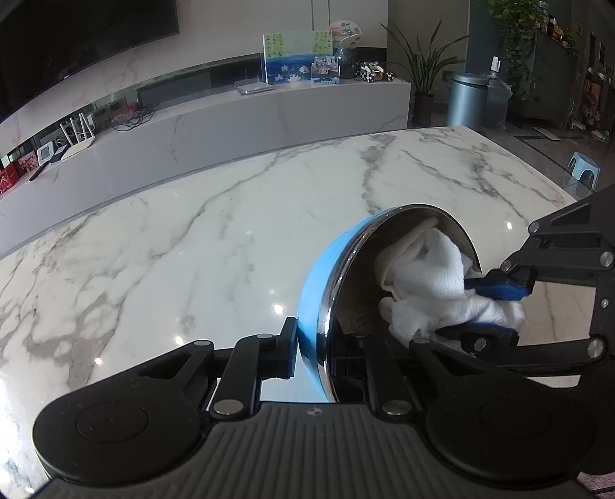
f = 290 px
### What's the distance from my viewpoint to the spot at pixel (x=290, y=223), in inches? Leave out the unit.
12.4

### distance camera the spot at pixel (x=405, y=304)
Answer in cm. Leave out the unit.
14.6

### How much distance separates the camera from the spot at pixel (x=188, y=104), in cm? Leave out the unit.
118.3

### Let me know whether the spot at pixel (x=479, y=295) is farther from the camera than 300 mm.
no

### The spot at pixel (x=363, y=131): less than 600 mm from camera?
no

